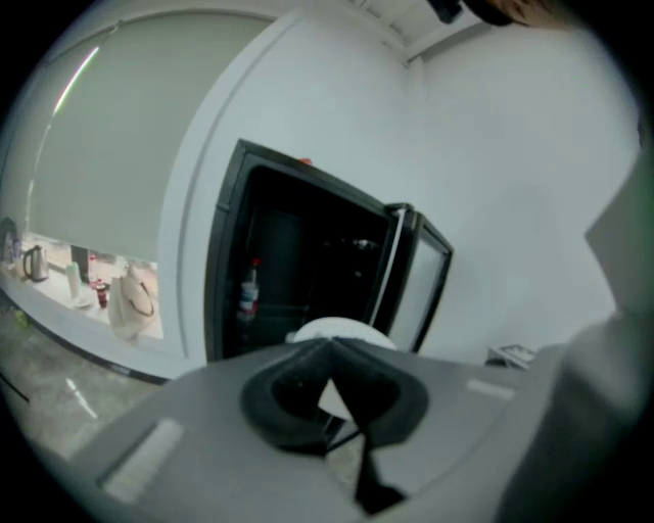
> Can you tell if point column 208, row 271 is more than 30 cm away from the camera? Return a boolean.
False
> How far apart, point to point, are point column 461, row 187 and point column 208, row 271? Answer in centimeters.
~90.2 cm.
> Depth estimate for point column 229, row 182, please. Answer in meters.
~0.187 m.
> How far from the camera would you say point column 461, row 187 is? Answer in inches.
~20.5 in.
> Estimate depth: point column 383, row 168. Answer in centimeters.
~73.2 cm.
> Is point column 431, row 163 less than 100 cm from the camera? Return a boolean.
True
